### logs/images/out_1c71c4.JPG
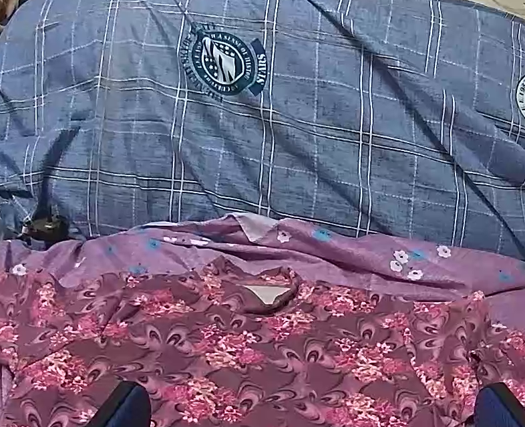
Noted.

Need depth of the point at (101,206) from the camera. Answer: 636 mm.
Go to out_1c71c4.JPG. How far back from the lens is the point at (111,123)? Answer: 622 mm.
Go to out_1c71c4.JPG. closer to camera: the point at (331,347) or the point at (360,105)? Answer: The point at (331,347).
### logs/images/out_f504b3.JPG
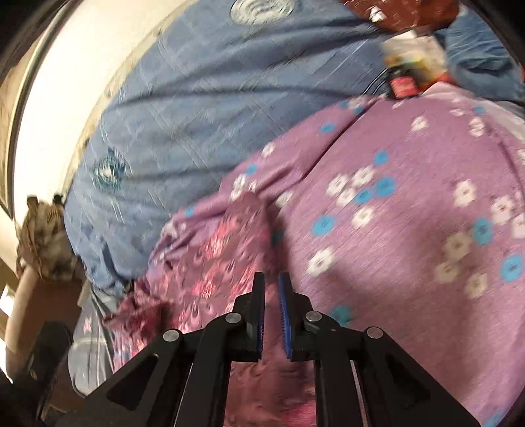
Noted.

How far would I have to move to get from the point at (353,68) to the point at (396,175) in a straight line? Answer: 262 mm.
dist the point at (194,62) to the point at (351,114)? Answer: 298 mm.
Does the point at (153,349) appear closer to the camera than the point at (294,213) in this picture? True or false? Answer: True.
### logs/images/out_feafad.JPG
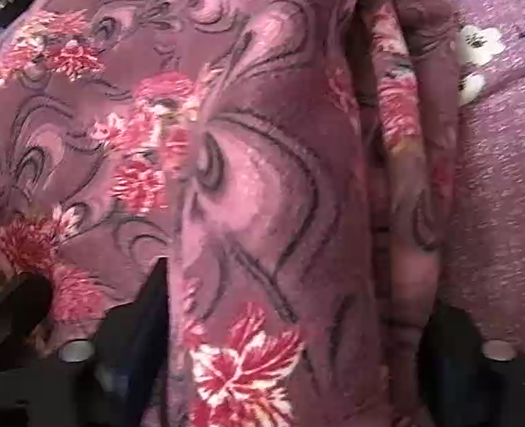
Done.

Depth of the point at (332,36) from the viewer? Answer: 83 mm.
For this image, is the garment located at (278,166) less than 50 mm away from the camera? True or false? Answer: False.
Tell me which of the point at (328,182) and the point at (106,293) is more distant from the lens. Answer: The point at (106,293).
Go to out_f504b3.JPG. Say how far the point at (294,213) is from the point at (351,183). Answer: 77 mm.
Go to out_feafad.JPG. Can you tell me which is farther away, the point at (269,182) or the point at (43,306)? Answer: The point at (43,306).
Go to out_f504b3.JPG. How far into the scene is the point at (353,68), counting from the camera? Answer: 267 mm.
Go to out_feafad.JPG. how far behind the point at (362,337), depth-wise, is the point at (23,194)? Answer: 76 mm.
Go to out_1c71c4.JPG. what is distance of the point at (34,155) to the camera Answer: 619 mm.
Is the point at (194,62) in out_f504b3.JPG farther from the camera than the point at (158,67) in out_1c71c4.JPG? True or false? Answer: False.
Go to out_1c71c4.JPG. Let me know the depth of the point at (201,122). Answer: 609 mm.
